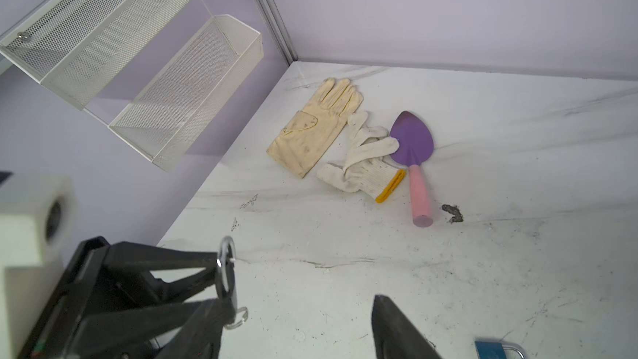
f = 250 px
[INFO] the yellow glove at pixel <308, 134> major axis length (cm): 23.9
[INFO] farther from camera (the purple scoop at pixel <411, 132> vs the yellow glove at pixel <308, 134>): yellow glove
